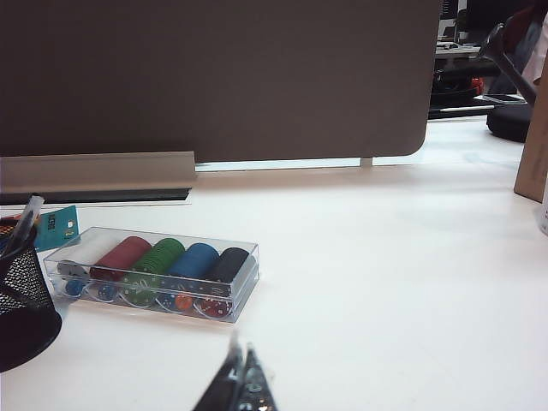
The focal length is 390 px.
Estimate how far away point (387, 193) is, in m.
0.623
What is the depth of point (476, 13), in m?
3.522
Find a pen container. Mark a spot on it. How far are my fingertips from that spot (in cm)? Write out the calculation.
Where the fingertips would meet: pixel (242, 355), depth ≈ 9.6 cm
Pen container: pixel (22, 299), depth ≈ 31.6 cm
Forward = object depth - fingertip depth = 31.6 - 9.6 = 22.0 cm
Right of the fingertips ≈ -19.9 cm
Down from the fingertips ≈ 4.0 cm
Distance = √(forward² + right² + down²) = √(22.0² + (-19.9)² + 4.0²) = 29.9 cm
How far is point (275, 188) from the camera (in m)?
0.660
